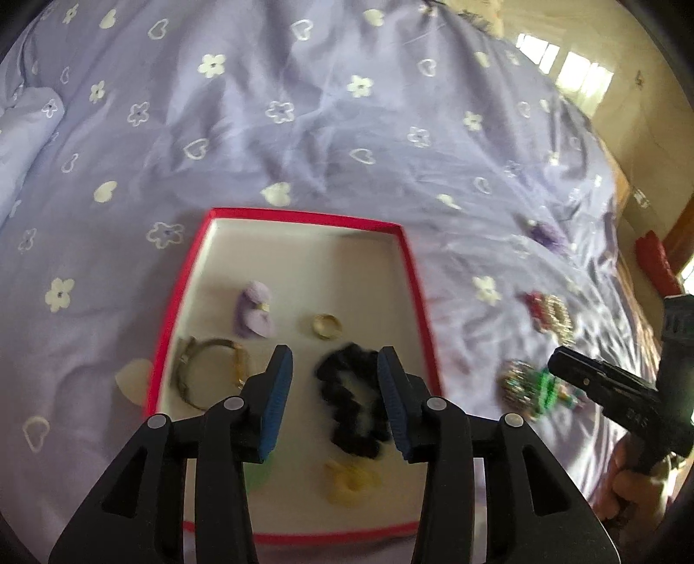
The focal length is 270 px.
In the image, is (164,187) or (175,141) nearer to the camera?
(164,187)

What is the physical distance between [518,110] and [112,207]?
735 mm

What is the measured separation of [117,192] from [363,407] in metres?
0.371

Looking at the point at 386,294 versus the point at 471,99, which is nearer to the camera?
the point at 386,294

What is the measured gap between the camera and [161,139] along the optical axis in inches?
11.44

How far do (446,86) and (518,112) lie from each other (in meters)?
0.180

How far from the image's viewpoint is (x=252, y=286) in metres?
0.218

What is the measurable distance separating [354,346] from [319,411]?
0.057 meters

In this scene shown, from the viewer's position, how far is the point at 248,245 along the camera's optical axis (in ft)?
0.862

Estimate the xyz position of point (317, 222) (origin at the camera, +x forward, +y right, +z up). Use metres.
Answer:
(0.281, -0.018, 0.068)

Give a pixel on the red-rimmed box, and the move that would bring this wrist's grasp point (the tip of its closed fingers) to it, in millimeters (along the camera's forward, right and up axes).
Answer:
(412,279), offset (121, 75, 41)

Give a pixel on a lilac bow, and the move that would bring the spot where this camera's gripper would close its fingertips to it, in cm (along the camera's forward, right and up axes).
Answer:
(256,315), offset (7.8, -6.2, 1.1)

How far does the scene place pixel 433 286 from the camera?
10.96 inches

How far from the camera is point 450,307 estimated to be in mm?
266

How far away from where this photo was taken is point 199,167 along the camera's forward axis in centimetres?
29.7

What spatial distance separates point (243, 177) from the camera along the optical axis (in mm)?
312

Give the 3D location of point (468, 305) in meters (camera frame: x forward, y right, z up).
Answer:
(0.272, 0.149, -0.022)

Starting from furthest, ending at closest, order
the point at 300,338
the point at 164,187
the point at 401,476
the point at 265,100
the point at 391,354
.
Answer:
the point at 265,100 → the point at 164,187 → the point at 300,338 → the point at 401,476 → the point at 391,354

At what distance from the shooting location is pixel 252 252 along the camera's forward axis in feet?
0.851
